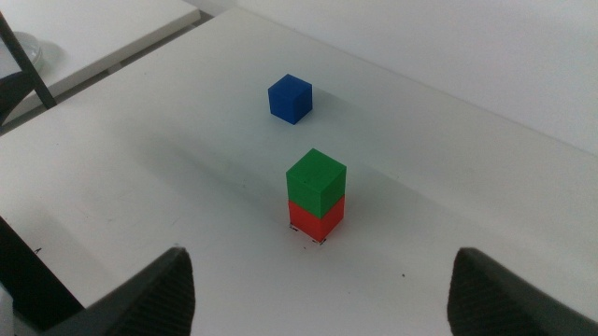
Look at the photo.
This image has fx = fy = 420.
1. Which way, up or down in the image, would the blue cube at <290, 92> have to slide to end up at the green cube at <316, 176>?
A. up
B. down
B. down
2. Considering the gripper fingers open to 4.3in, is the green cube at <316, 176> too wide to fit between them?
A. No
B. Yes
A. No
3. Is the width of the blue cube at <290, 92> larger than 2.3in?
A. No
B. Yes
B. Yes
